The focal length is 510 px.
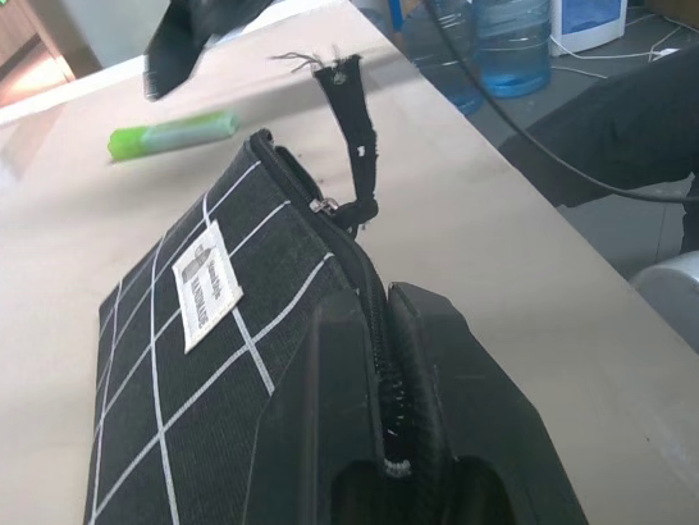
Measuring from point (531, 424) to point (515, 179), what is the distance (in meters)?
0.215

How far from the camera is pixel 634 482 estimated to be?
0.470 feet

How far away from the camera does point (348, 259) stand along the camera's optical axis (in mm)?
124

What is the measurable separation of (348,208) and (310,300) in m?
0.041

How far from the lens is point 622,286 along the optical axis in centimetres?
19.4

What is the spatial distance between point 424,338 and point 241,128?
1.231ft

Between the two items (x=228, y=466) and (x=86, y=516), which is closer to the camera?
(x=228, y=466)

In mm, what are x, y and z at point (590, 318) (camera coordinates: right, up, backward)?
(88, -21, -187)

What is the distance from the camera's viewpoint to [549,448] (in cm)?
6.1

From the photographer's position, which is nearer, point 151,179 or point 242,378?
point 242,378

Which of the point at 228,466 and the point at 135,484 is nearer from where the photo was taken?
the point at 228,466

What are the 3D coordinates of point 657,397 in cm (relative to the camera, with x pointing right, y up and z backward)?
(9.6, -4.2, -15.9)

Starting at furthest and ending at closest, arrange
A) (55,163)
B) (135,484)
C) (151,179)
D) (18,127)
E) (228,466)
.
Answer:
1. (18,127)
2. (55,163)
3. (151,179)
4. (135,484)
5. (228,466)

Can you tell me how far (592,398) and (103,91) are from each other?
660 mm

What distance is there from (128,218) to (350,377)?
13.17 inches

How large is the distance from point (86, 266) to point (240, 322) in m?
0.231

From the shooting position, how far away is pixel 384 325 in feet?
0.307

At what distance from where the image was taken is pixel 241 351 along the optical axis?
0.136 metres

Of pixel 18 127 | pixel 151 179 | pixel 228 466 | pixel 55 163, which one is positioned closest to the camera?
pixel 228 466

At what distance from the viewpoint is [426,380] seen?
67mm

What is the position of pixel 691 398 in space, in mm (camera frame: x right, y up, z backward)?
(105, -42, -155)

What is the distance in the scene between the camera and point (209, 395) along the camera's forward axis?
0.138 metres

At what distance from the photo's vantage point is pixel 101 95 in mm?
618
